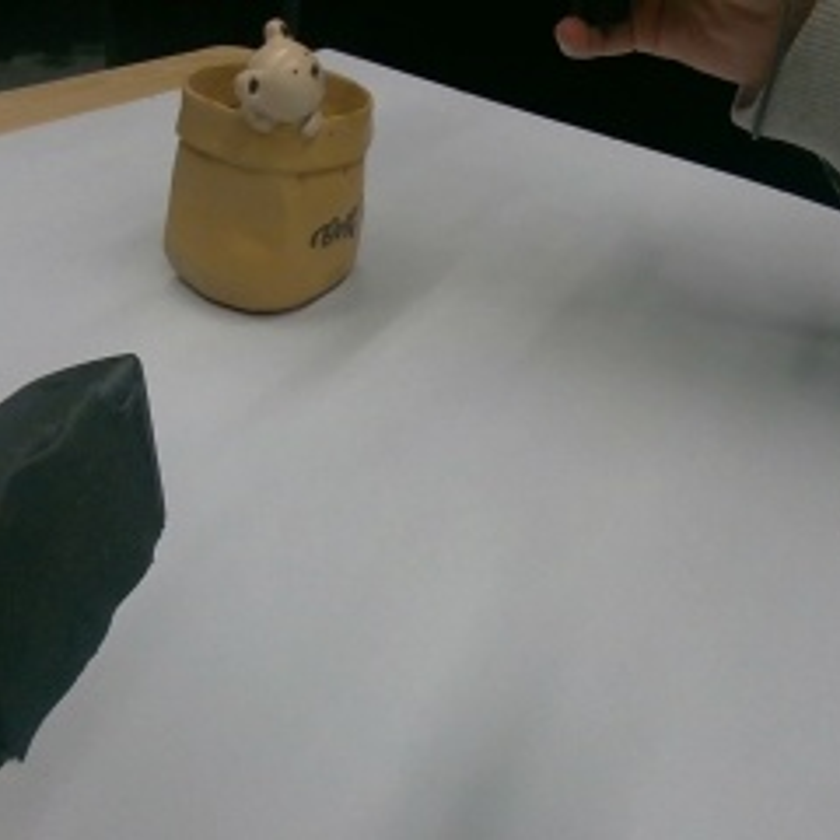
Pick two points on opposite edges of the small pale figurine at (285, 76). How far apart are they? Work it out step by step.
Real size: about 2.6 cm
Endpoints: (243, 73), (323, 79)
Size in pixels = sqrt((323 - 243)^2 + (79 - 73)^2) = 80 px
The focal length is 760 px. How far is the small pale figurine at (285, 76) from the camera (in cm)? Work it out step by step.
Distance from the camera = focal length * real size / size in pixels = 760 * 2.6 / 80 = 24.7 cm
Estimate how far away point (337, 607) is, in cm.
20.9
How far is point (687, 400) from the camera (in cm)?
31.8
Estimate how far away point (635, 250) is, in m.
0.427
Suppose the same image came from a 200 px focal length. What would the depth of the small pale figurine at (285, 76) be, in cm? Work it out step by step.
Distance from the camera = focal length * real size / size in pixels = 200 * 2.6 / 80 = 6.5 cm
